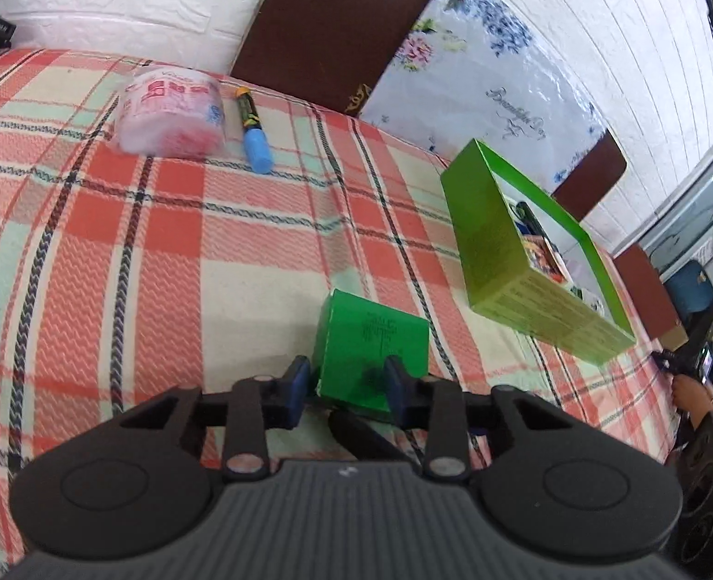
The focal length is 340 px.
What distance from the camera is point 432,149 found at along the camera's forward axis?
1.595 feet

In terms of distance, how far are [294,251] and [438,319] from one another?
0.113 meters

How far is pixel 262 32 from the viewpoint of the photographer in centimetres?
29.1

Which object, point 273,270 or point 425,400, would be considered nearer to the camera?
point 425,400

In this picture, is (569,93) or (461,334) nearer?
(461,334)

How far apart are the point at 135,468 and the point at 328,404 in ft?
0.328

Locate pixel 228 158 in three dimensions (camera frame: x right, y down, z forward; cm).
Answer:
(-9.4, -9.7, 22.9)

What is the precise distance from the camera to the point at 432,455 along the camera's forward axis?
2.56 inches

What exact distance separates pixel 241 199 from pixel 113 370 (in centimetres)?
13.6

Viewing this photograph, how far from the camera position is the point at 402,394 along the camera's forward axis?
4.25 inches

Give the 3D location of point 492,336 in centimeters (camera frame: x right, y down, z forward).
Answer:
(11.4, 3.9, 27.2)

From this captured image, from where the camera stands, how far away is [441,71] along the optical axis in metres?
0.371

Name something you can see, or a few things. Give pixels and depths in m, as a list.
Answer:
- lime-green open carton (506, 246): 0.264 m
- pink plastic-wrapped roll (171, 113): 0.176 m
- flat green box (373, 352): 0.157 m
- blue-capped marker (253, 131): 0.240 m

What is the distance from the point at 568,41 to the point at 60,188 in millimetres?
652

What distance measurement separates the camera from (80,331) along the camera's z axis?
0.115 metres

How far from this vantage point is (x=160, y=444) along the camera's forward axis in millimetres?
61

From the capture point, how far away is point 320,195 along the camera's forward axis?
0.833ft

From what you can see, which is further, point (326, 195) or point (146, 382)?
point (326, 195)
